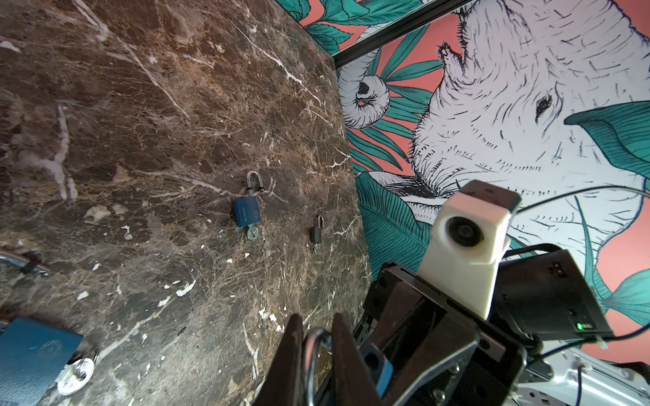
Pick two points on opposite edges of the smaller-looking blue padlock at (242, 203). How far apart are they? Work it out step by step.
True span ≈ 3.6 cm
Opposite edges: (232, 203), (258, 205)
Apparent span = √((258 - 232)² + (205 - 203)²) = 26 px
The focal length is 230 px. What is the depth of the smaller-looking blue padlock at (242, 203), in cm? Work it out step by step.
Distance from the camera = focal length · true span / apparent span = 230 · 3.6 / 26 = 31.8 cm
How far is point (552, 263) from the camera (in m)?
0.189
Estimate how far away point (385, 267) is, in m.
0.192
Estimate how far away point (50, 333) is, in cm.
15.1
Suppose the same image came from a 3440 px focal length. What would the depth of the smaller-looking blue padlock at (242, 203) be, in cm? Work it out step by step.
Distance from the camera = focal length · true span / apparent span = 3440 · 3.6 / 26 = 476.3 cm
